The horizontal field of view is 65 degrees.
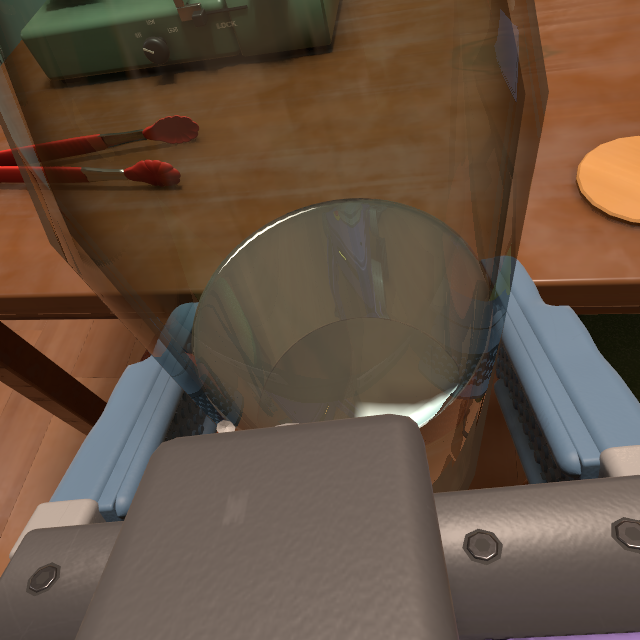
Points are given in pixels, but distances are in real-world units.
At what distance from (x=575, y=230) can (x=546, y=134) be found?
10.5 centimetres

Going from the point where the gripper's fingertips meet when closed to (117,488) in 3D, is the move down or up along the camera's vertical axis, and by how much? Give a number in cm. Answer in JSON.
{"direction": "down", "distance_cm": 3.3}

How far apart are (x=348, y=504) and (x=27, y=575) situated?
0.183 feet

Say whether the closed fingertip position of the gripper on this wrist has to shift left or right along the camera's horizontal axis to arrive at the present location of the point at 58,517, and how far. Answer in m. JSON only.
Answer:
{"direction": "left", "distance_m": 0.055}

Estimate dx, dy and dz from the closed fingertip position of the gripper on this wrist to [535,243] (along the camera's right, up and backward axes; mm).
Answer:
(141, 52, -189)

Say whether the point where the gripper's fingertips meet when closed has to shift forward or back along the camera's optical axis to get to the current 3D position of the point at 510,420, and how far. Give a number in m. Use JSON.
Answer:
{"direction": "back", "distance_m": 0.035}

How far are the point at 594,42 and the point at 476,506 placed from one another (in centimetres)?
53.0

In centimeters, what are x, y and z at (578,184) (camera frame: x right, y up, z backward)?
(18.6, 9.8, -36.3)

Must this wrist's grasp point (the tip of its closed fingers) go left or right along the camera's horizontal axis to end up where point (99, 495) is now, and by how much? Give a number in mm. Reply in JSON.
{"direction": "left", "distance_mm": 50}

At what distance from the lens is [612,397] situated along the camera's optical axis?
0.092 metres

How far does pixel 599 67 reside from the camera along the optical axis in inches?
17.19

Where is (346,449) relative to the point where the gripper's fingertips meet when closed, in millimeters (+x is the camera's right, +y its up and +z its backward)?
(-5, -14, 106)

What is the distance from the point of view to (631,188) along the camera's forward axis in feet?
1.146

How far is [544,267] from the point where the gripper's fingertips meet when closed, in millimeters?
229

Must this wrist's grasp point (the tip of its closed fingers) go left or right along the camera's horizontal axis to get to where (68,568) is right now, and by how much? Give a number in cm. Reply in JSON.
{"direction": "left", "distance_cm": 4.4}

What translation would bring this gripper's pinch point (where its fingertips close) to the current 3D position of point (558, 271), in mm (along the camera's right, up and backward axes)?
(149, 31, -173)

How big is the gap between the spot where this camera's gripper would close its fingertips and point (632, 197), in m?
0.291

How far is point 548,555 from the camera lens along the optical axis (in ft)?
0.200

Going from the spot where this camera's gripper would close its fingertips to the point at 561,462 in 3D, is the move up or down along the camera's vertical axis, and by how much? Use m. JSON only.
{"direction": "down", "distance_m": 0.025}

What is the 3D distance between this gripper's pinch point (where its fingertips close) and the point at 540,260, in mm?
232
